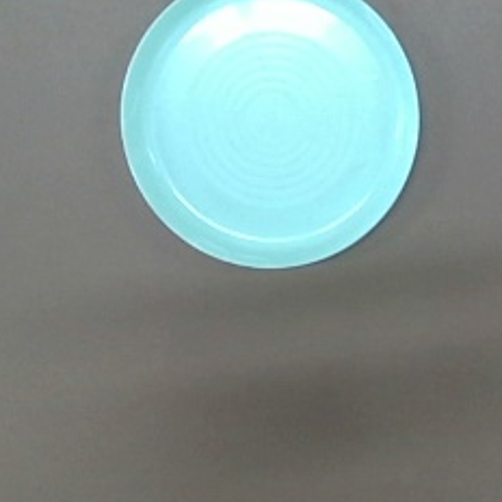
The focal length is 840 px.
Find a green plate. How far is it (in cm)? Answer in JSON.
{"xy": [273, 117], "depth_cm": 53.1}
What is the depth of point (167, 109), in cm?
53.1
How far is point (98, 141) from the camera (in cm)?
53.9
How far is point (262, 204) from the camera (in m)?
0.541
